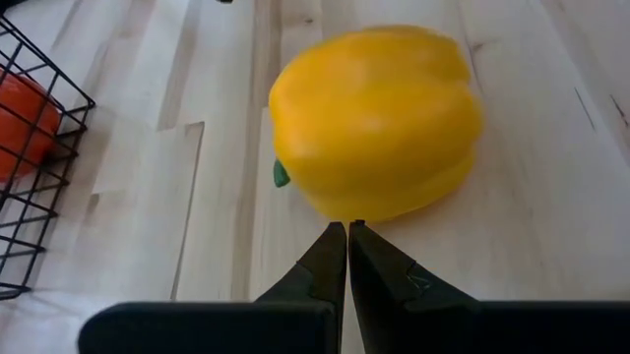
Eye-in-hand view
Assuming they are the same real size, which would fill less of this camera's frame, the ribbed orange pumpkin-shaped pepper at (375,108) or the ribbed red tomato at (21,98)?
the ribbed red tomato
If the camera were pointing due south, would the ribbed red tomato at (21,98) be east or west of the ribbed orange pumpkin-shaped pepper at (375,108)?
east
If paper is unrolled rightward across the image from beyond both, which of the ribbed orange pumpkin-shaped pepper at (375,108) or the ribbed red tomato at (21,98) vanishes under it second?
the ribbed orange pumpkin-shaped pepper
